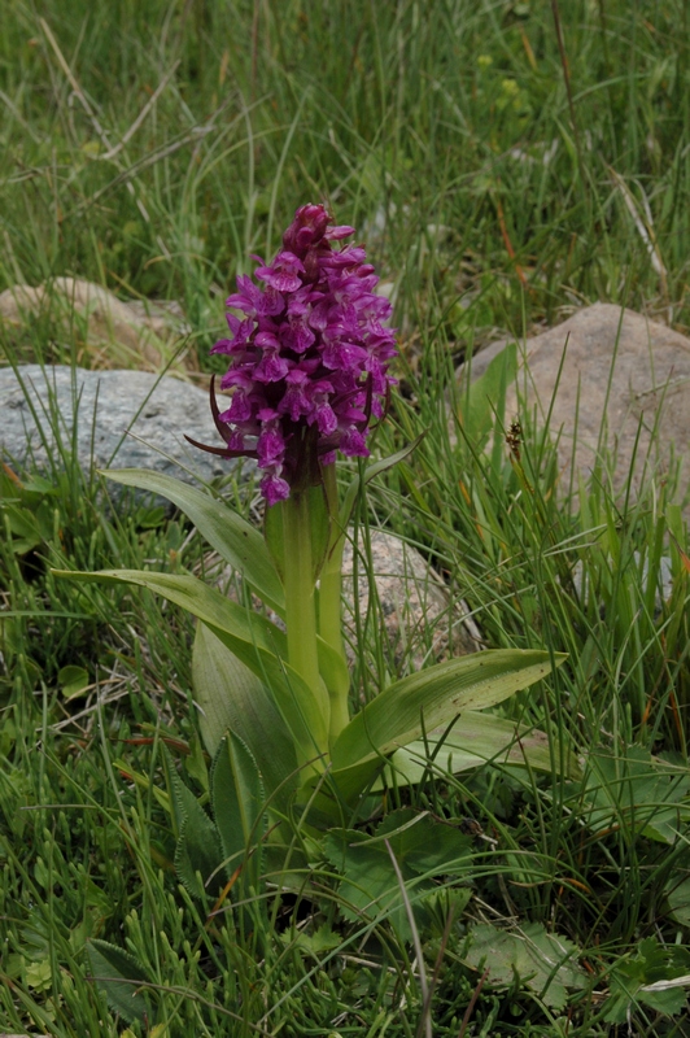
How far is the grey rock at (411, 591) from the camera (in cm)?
97.2
